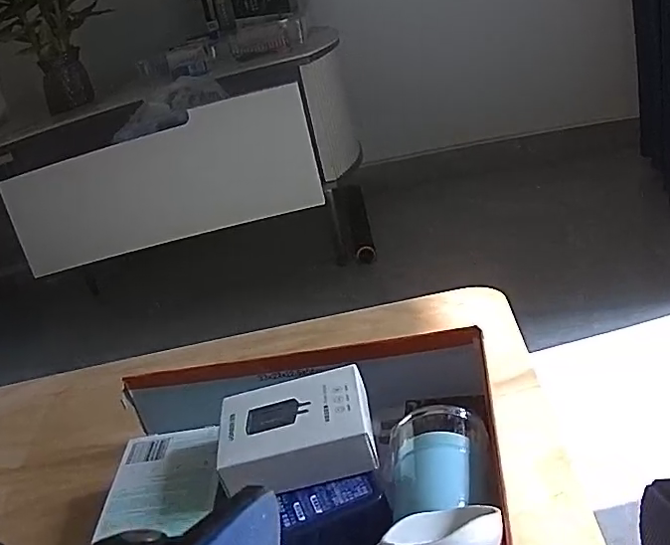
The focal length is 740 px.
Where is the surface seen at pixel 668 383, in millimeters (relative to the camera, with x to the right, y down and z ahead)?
(462, 153, 952)

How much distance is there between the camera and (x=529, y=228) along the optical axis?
4.800 feet

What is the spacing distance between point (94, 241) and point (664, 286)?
1.026m

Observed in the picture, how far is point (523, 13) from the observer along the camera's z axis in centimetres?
157.4

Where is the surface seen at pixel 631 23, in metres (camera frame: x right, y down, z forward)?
(0.669, -0.592, 1.560)

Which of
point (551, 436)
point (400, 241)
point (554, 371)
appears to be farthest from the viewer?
point (400, 241)

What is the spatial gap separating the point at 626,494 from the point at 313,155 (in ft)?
2.552

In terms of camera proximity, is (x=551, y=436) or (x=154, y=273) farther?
(x=154, y=273)

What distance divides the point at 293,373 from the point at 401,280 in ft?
3.184

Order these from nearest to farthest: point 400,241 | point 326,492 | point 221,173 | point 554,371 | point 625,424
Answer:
point 326,492 → point 625,424 → point 554,371 → point 221,173 → point 400,241

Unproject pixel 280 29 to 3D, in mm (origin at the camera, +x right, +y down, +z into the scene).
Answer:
(-113, -463, 1368)

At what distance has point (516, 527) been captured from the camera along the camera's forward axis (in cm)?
32.7

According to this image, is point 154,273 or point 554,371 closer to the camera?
point 554,371

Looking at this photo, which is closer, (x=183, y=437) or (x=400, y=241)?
(x=183, y=437)

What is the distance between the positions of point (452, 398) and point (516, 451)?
5.2 cm

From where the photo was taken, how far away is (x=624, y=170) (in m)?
1.607

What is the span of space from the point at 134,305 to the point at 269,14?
68.5 centimetres

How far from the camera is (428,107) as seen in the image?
1699 mm

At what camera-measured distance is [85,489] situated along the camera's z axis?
17.47 inches

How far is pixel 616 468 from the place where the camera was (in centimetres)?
84.7

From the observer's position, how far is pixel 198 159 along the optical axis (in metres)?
1.274

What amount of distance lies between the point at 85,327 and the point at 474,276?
0.829m

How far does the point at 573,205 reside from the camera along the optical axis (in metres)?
1.514
